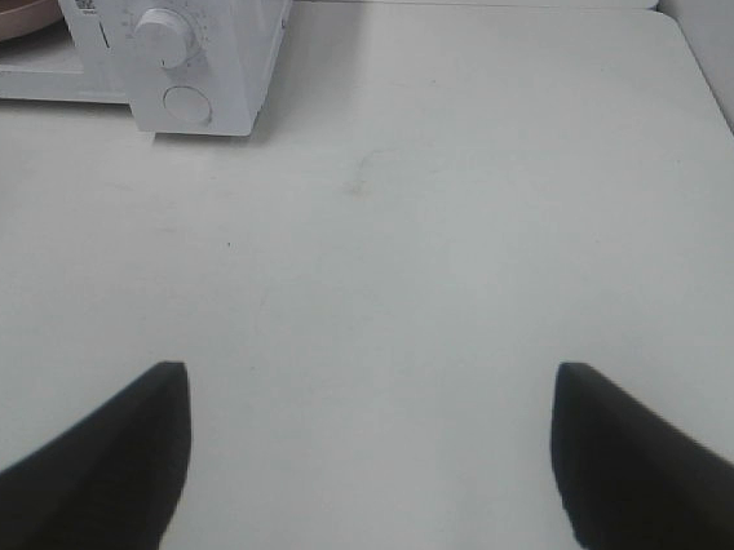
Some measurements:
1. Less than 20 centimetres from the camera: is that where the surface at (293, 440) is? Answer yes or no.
No
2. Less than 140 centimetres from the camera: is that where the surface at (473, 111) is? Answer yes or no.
Yes
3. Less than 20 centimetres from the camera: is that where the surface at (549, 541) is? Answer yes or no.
No
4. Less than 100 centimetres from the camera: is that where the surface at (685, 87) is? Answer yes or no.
Yes
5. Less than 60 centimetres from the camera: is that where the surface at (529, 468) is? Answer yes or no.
Yes
